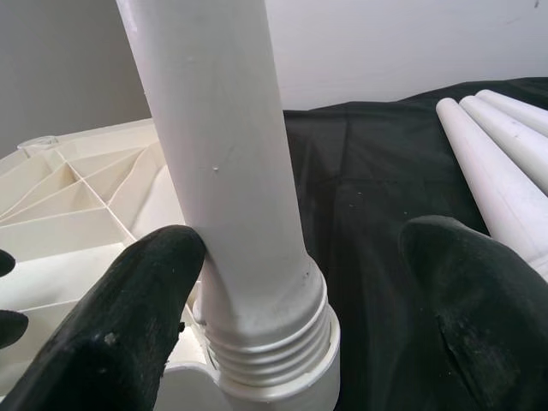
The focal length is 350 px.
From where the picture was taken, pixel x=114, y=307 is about 0.060 metres away.
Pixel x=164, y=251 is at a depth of 0.077 metres.
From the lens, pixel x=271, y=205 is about 0.094 metres away.
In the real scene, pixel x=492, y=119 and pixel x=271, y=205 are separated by 0.331 metres, point to point.
